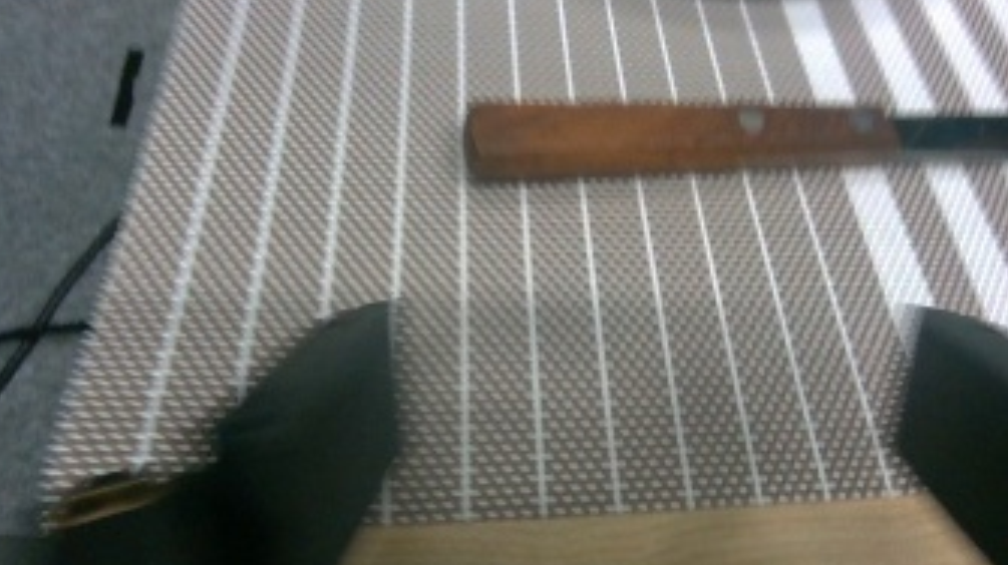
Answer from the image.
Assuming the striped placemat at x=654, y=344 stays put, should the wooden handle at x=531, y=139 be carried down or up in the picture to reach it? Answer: down
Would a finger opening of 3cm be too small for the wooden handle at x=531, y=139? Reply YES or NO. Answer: NO
